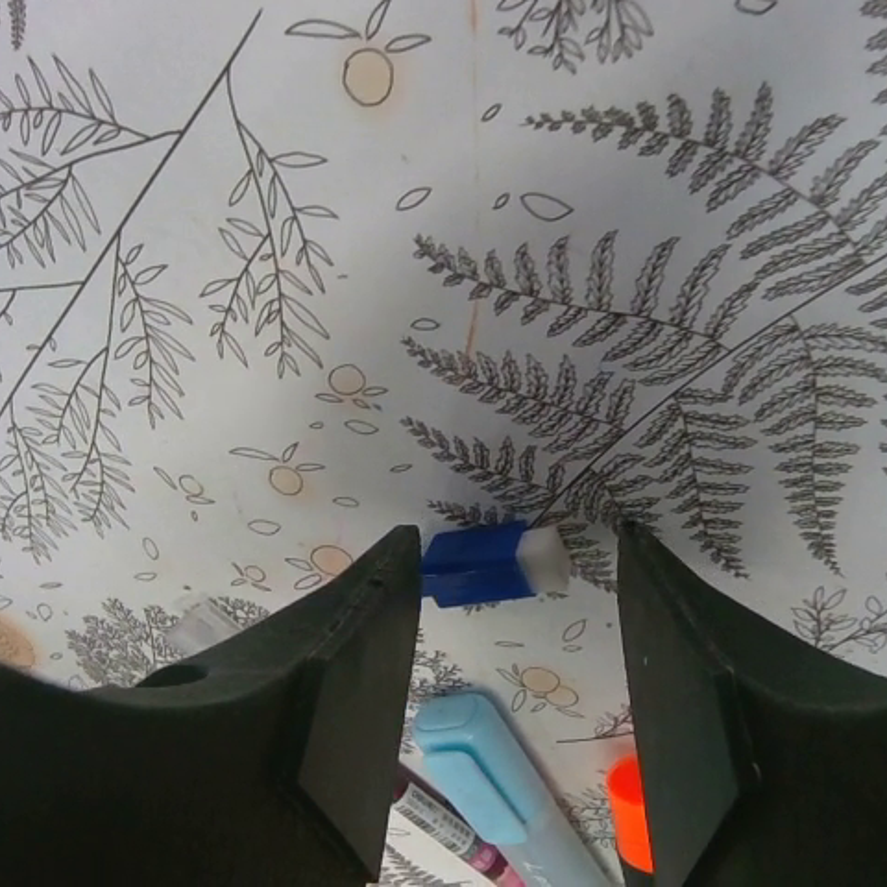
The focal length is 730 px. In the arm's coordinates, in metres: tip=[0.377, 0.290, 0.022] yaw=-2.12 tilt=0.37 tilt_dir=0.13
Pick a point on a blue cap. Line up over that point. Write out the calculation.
Blue cap: at (466, 564)
Spot straight below the gripper: (520, 544)
Offset right in the picture ≈ -0.010 m
Offset up in the picture ≈ -0.004 m
Picture right, in the arm's axes = (cos(yaw), sin(yaw)) = (cos(-2.12), sin(-2.12)) = (-0.522, -0.853)
Picture up, in the arm's axes = (-sin(yaw), cos(yaw)) = (0.853, -0.522)
Move = offset right × picture right + offset up × picture up = -0.010 × (-0.522, -0.853) + (-0.004) × (0.853, -0.522) = (0.002, 0.011) m
Target = tip + move = (0.377, 0.290) + (0.002, 0.011) = (0.379, 0.301) m
Distance to move = √(0.002² + 0.011²) = 0.011 m
Lined up before the move (within 0.02 m)? 0.011 < 0.02, so yes
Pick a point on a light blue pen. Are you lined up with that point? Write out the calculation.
Light blue pen: at (475, 758)
Spot straight below the gripper: (520, 544)
Offset right in the picture ≈ -0.010 m
Offset up in the picture ≈ -0.067 m
Picture right, in the arm's axes = (cos(yaw), sin(yaw)) = (cos(-2.12), sin(-2.12)) = (-0.522, -0.853)
Picture up, in the arm's axes = (-sin(yaw), cos(yaw)) = (0.853, -0.522)
Move = offset right × picture right + offset up × picture up = -0.010 × (-0.522, -0.853) + (-0.067) × (0.853, -0.522) = (-0.052, 0.044) m
Target = tip + move = (0.377, 0.290) + (-0.052, 0.044) = (0.325, 0.334) m
Distance to move = √((-0.052)² + 0.044²) = 0.068 m
Lined up (within 0.02 m)? 0.068 ≥ 0.02, so no
